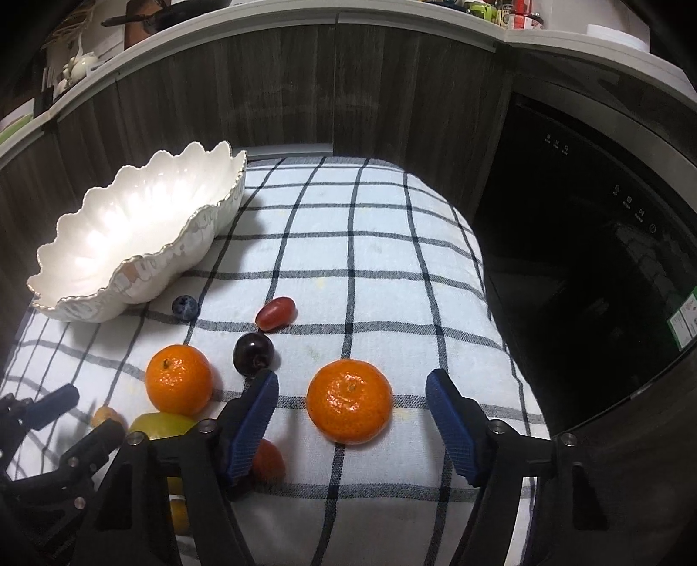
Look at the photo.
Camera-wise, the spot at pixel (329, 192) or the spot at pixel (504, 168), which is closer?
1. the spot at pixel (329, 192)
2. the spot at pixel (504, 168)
1
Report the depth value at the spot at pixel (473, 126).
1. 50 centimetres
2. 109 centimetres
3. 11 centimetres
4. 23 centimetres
1
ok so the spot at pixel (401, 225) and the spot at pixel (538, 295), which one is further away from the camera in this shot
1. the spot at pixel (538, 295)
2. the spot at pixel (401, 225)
1
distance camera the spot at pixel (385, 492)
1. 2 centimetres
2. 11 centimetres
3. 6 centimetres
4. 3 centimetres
2
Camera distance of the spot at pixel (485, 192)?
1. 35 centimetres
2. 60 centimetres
2
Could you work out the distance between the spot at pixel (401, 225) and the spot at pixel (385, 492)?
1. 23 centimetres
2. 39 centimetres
1
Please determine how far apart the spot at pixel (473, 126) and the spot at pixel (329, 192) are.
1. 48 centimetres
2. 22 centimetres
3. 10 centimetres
1
